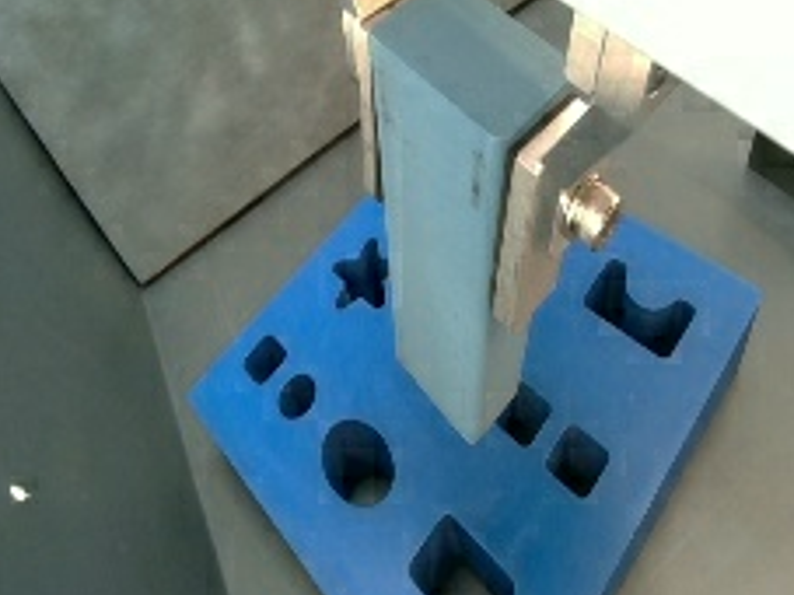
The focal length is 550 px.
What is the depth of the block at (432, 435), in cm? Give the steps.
True size ≈ 23.4 cm
Opposite edges: (247, 332), (635, 548)
Apparent size = √((635 − 247)² + (548 − 332)²) = 444 px
Depth = focal length × true size / apparent size = 550 × 23.4 / 444 = 29.0 cm
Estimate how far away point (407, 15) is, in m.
0.13
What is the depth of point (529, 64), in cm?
12.7
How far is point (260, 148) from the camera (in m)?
0.47
